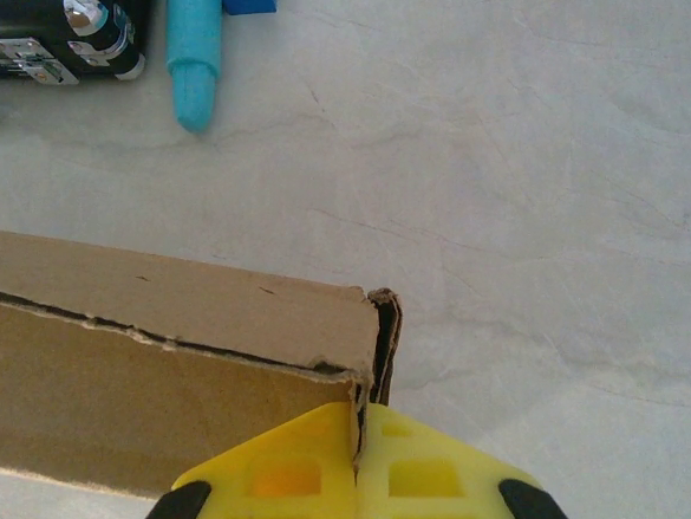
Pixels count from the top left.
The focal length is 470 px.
1. what depth is the spot at pixel <496, 37> at
a. 42 in
b. 11 in
c. 22 in
d. 6 in
b
2. depth from camera for the spot at pixel <503, 248>
a. 2 in
b. 10 in
c. 4 in
d. 6 in
b
3. Please compare the spot at pixel <664, 384> and the spot at pixel <402, 477> and say which is nearer to the camera.
a. the spot at pixel <664, 384>
b. the spot at pixel <402, 477>
b
4. Could you estimate how far the spot at pixel <549, 389> is from the camera?
a. 10 in
b. 19 in
a
5. Can you tell how far the spot at pixel <614, 96> is from the camera?
a. 5 in
b. 2 in
c. 11 in
d. 1 in
c
6. Work out how far the spot at pixel <650, 130> is from the camera's viewpoint.
a. 17 in
b. 11 in
b
